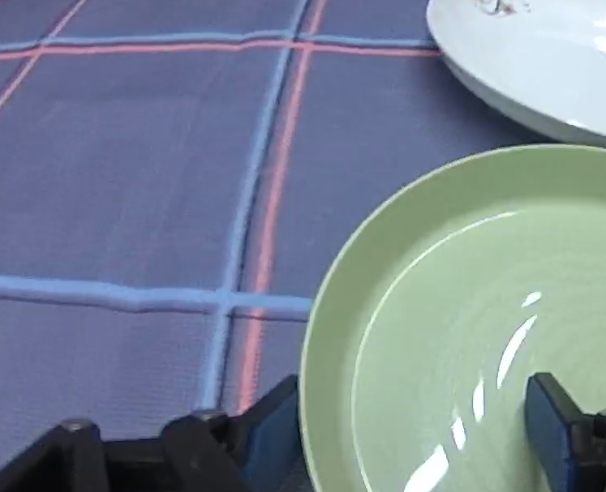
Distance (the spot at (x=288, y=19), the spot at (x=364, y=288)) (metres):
0.214
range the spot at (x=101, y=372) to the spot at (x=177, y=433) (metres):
0.089
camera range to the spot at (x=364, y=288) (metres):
0.161
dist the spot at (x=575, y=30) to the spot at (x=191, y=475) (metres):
0.325
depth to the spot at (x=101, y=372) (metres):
0.180
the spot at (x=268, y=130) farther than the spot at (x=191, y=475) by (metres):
0.170
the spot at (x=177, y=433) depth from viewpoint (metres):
0.101
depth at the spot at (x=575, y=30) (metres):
0.310
